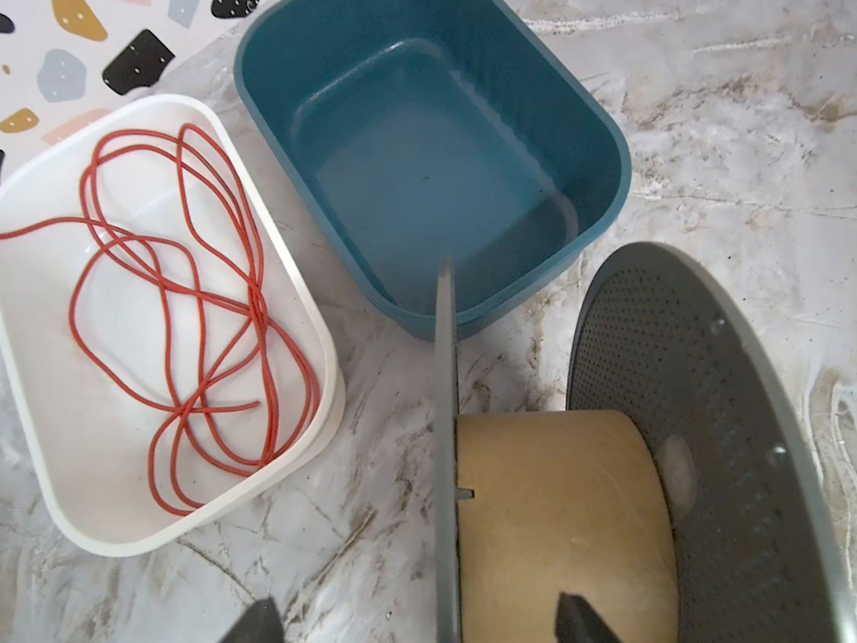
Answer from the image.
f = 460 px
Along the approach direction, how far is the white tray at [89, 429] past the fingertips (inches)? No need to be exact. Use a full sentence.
Looking down the gripper's axis, the fingertips are behind the white tray at [89, 429] by 7 inches.
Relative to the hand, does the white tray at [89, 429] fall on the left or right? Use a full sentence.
From the hand's current position, the white tray at [89, 429] is to the left.
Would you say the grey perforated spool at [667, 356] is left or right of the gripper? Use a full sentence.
For alignment with the grey perforated spool at [667, 356], the direction of travel is right.
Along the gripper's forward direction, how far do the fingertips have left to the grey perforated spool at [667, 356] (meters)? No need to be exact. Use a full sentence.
Along the gripper's pointing direction, the grey perforated spool at [667, 356] lies ahead of the fingertips by 0.05 meters.
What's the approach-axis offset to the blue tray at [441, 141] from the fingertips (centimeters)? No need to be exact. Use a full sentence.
The blue tray at [441, 141] lies ahead of the gripper tips, along the gripper axis, by 30 centimeters.
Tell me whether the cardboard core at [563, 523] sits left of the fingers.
no
